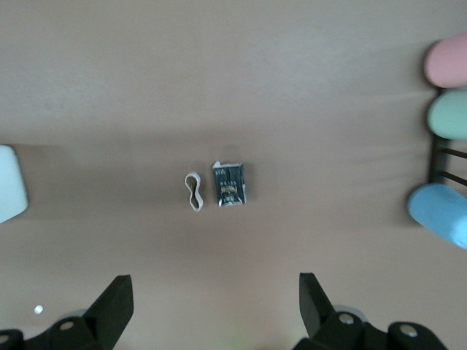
**Tool tip moves 0.74 meters along its heading. Still short of the black printed packet afterwards? Yes or no?**
No

**pointing line of jaws within 0.03 meters of the black printed packet
Yes or no?**
Yes

